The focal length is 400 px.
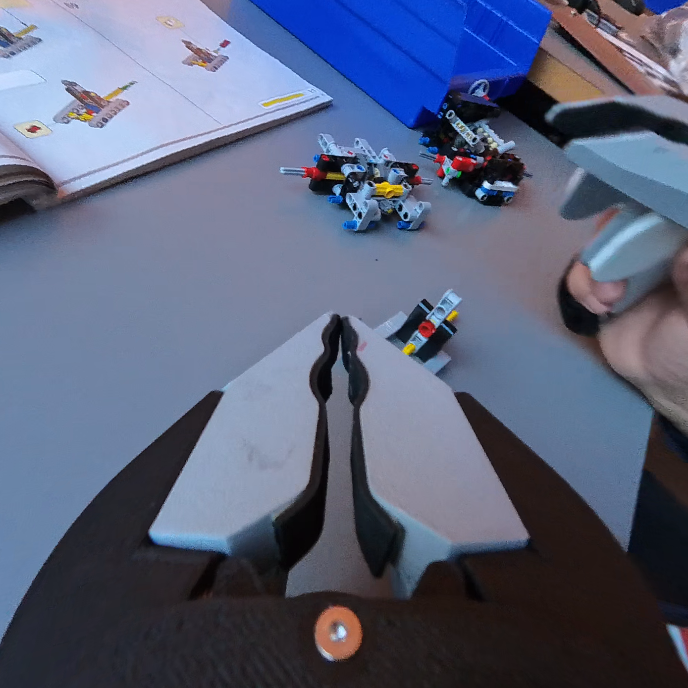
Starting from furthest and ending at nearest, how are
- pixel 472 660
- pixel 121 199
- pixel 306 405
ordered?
pixel 121 199 → pixel 306 405 → pixel 472 660

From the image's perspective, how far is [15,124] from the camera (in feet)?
0.717

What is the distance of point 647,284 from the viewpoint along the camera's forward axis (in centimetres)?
22.1

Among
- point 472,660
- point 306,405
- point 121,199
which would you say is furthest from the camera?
point 121,199

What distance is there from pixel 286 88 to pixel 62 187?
221mm

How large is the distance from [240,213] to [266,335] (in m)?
0.092

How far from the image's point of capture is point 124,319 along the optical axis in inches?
7.11

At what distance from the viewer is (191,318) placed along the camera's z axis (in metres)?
0.193

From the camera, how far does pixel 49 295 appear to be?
175mm

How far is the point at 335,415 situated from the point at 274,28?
436 mm

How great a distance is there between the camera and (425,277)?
27.4 cm

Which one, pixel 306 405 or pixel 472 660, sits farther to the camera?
pixel 306 405

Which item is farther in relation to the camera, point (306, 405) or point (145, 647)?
point (306, 405)

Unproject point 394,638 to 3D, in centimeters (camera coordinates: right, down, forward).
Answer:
(0.6, 3.6, 4.8)

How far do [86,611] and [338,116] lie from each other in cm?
39.3

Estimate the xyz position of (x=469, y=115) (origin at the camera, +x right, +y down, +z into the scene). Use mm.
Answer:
(114, -208, 370)

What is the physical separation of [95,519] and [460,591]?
6.0 cm

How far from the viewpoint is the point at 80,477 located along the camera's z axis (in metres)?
0.140

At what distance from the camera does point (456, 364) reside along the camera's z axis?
237 millimetres

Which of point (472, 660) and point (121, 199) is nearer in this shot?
point (472, 660)

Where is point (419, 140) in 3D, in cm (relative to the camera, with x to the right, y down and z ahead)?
(7.2, -19.4, 38.7)

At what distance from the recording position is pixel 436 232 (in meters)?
0.311

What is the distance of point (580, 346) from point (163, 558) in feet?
0.995
